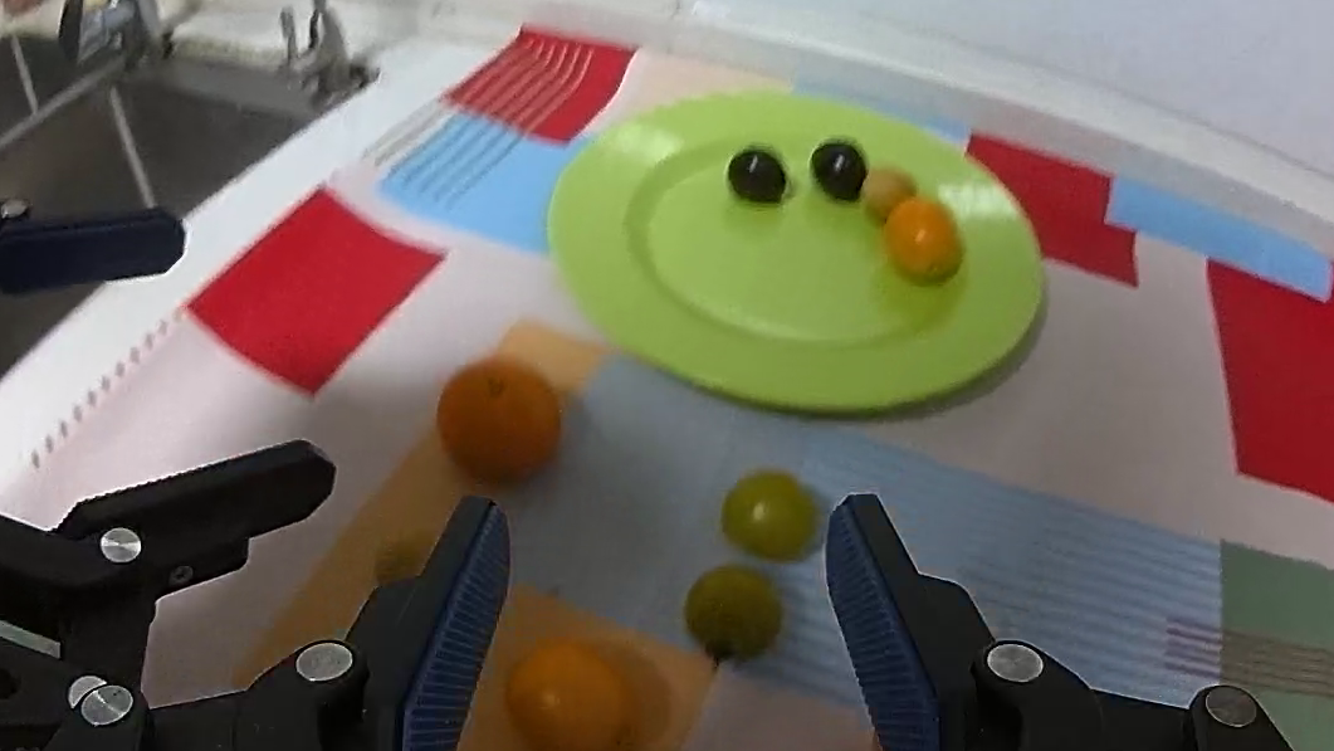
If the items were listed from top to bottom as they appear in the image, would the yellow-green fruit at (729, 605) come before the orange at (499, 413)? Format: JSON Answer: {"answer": "no"}
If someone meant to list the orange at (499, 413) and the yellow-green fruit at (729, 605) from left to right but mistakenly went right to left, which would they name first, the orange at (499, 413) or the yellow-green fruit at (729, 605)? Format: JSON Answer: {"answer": "the yellow-green fruit"}
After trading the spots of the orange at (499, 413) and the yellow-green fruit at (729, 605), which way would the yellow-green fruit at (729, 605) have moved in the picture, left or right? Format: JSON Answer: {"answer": "left"}
